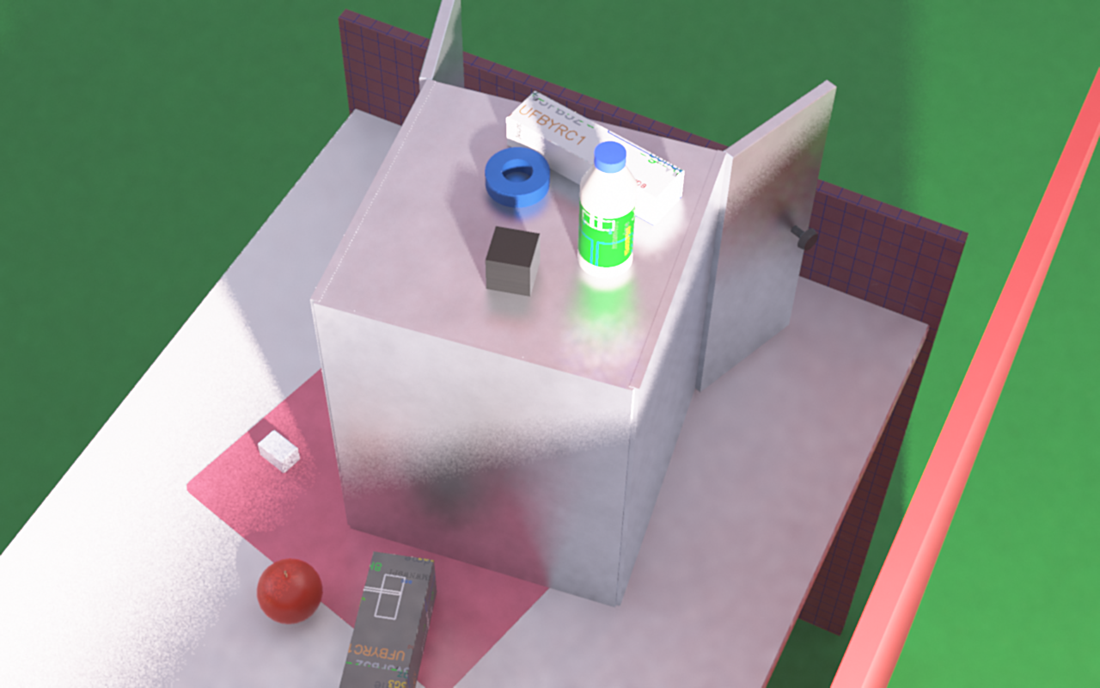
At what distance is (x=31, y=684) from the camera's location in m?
1.864

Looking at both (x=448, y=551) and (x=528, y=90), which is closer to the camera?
(x=448, y=551)

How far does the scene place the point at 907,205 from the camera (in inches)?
135.03

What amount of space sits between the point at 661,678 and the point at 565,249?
1.670ft

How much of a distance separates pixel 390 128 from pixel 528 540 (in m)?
0.746

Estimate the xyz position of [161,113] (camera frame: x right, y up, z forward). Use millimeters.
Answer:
(-814, 481, 3563)

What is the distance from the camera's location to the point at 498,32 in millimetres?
3721

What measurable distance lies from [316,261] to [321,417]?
0.248 m

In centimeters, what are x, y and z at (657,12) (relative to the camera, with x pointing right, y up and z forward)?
(23.9, 73.3, 376.4)

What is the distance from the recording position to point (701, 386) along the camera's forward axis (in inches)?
82.41

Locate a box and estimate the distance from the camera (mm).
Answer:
[576,151], 1712 mm

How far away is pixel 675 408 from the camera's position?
1947 mm

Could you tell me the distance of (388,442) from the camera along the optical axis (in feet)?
5.917

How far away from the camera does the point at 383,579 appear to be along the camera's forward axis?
1.860 meters

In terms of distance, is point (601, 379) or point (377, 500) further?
point (377, 500)

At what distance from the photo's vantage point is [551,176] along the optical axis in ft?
5.732

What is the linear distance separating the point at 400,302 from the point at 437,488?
0.280 m

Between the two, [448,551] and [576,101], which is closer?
[448,551]
